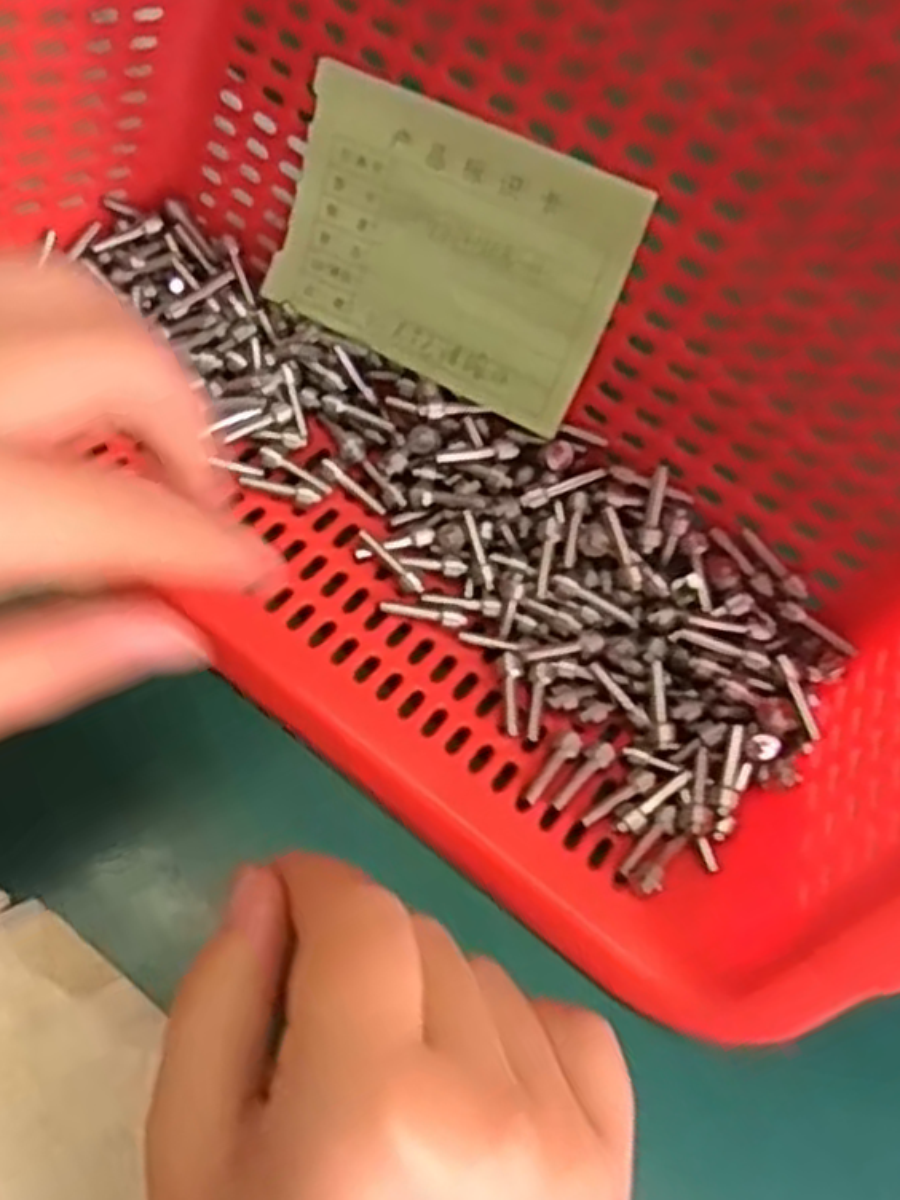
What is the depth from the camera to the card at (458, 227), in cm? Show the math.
Opposite edges: (296, 183), (611, 317)
Actual size across the line of sight ≈ 9.1 cm
Size in pixels = √((611 − 296)² + (317 − 183)²) = 342 px
Focal length ≈ 1100 px
Depth = focal length × actual size / size in pixels = 1100 × 9.1 / 342 = 29.3 cm
